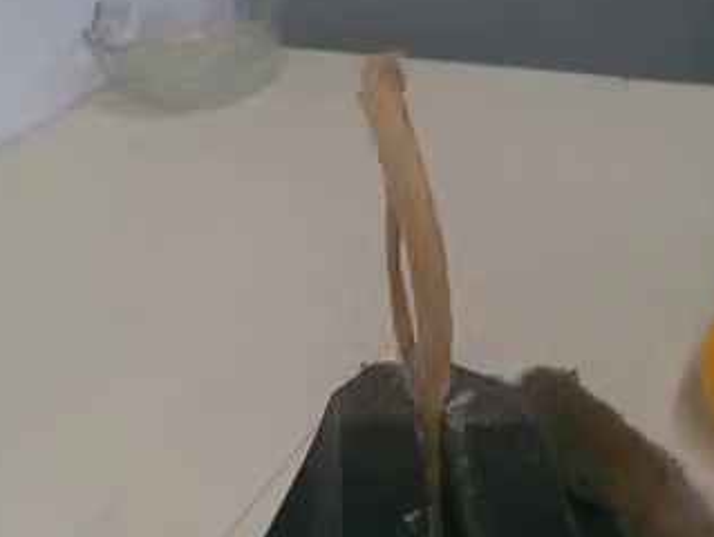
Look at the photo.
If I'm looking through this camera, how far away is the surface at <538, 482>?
approximately 2.7 in
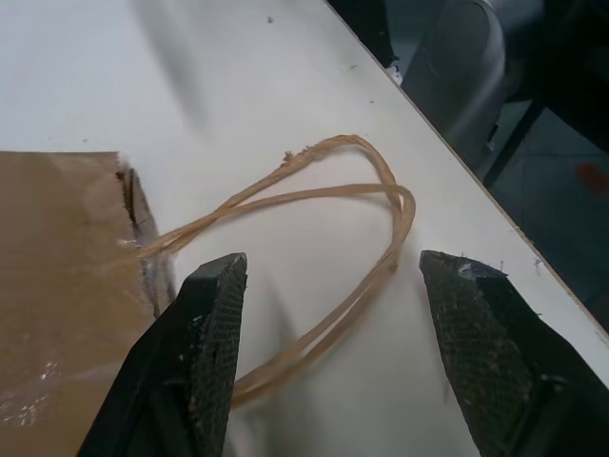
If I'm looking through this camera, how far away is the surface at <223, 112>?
approximately 7.0 in
